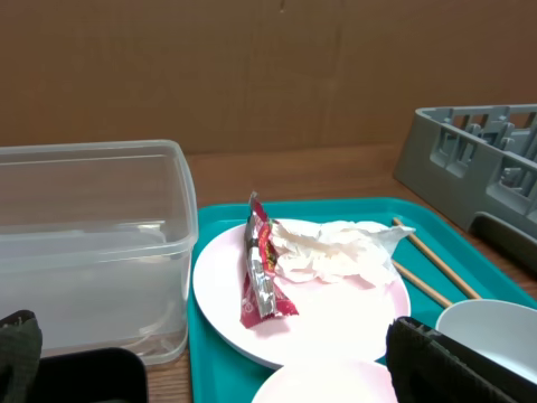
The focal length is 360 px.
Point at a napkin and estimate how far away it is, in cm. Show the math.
Position in the image: (330, 251)
Edge pixels: (340, 280), (343, 220)
Size in pixels = sqrt((343 - 340)^2 + (280 - 220)^2) = 60 px
Actual size ≈ 5.8 cm
Distance from the camera = focal length * actual size / size in pixels = 360 * 5.8 / 60 = 34.8 cm
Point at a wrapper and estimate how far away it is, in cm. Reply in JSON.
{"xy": [267, 303], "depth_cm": 28.6}
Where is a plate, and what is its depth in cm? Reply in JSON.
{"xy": [350, 311], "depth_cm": 31.6}
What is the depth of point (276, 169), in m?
0.580
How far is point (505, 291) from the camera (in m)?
0.336
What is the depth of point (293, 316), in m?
0.312
